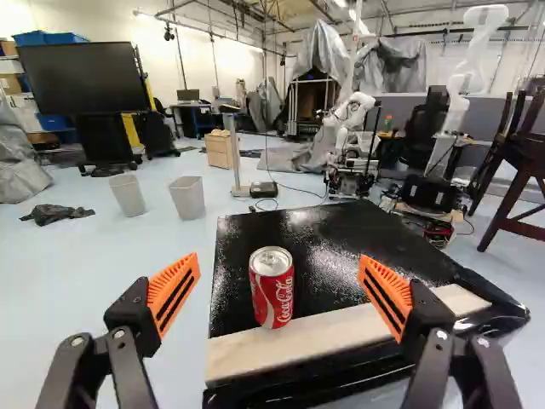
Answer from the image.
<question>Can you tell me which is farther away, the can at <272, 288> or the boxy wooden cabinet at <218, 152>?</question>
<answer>the boxy wooden cabinet</answer>
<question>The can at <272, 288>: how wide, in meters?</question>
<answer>approx. 0.055 meters</answer>
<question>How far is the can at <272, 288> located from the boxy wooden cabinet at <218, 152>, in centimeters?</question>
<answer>approx. 366.5 centimeters</answer>
